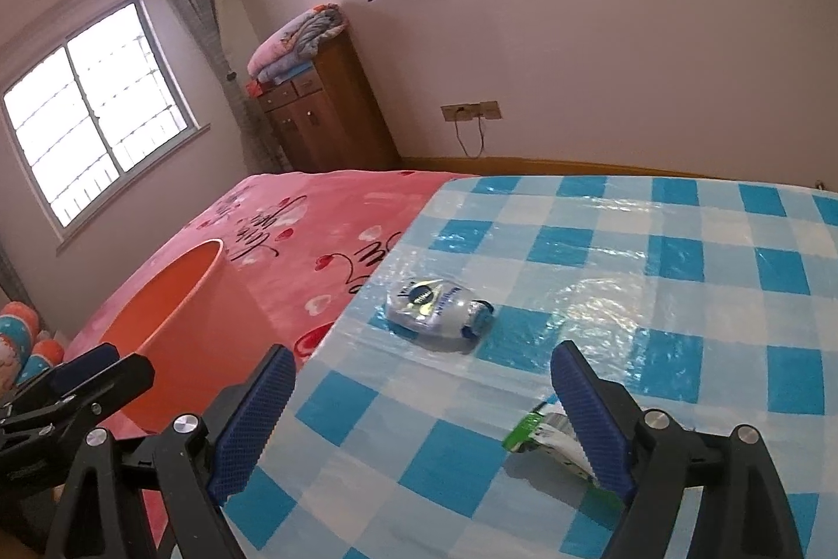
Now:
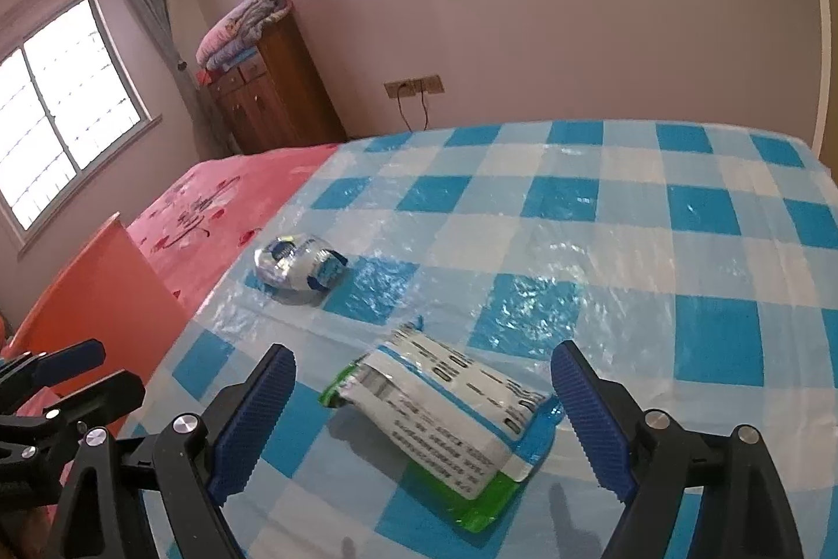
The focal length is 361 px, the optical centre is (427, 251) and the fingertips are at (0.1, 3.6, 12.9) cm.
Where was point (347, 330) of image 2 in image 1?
[507, 377]
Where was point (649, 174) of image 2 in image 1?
[739, 237]
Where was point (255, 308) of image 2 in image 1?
[393, 352]
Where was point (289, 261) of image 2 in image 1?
[436, 309]
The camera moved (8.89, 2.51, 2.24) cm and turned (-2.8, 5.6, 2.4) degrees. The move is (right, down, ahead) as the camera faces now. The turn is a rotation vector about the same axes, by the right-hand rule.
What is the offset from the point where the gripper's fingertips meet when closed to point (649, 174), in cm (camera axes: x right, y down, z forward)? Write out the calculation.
Same point in image 1: (739, 237)
Lens distortion: too large to triangulate
Estimated depth: about 25.0 cm
Right of the camera: about 18.2 cm
Down from the camera: about -6.3 cm
From the fingertips = (right, down, depth) - fingertips = (18.2, -6.3, 25.0) - (0.1, 3.6, 12.9) = (18.1, -9.9, 12.1) cm
If I closed now, would that point be between the fingertips? no
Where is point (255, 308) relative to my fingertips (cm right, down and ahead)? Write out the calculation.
Same point in image 1: (393, 352)
Lens distortion: too large to triangulate
Estimated depth: about 27.6 cm
Right of the camera: about -14.4 cm
Down from the camera: about 4.8 cm
From the fingertips = (right, down, depth) - fingertips = (-14.4, 4.8, 27.6) - (0.1, 3.6, 12.9) = (-14.5, 1.2, 14.7) cm
If I closed now, would that point be between the fingertips? no
